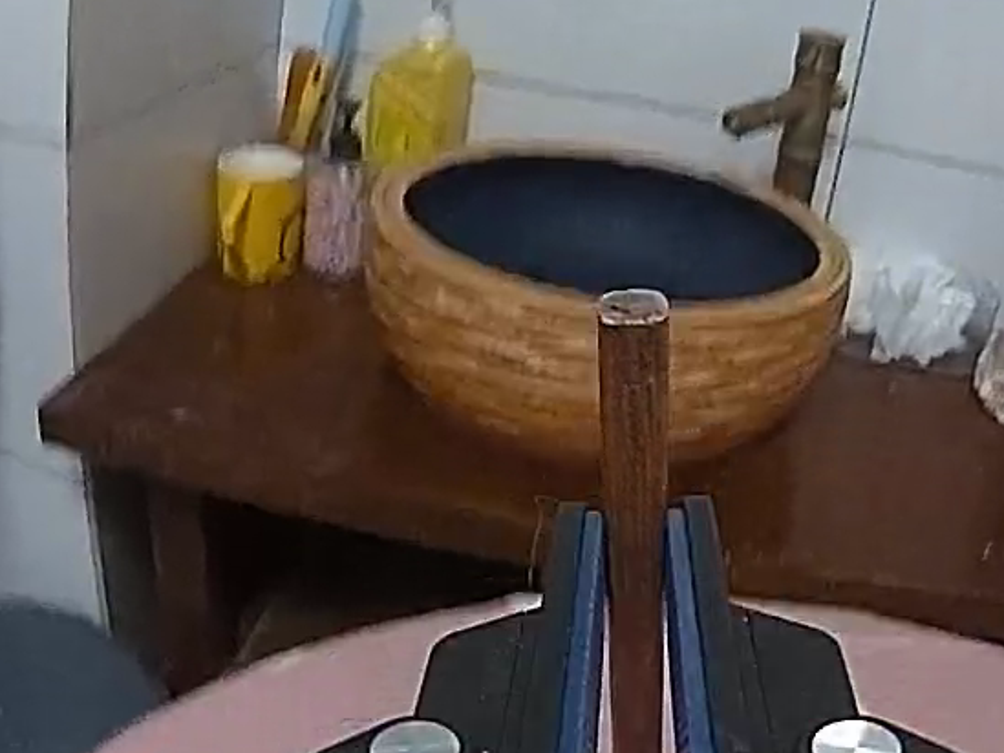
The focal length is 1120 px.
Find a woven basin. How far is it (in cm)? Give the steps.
Position in the image: (474, 296)
Endpoints: (368, 265), (830, 353)
Apparent size = sqrt((830 - 368)^2 + (353 - 265)^2) = 470 px
True size: about 33.9 cm
Distance = focal length * true size / apparent size = 1120 * 33.9 / 470 = 80.8 cm
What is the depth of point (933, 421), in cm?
95.4
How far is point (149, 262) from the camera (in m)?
0.911
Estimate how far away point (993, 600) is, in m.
0.714
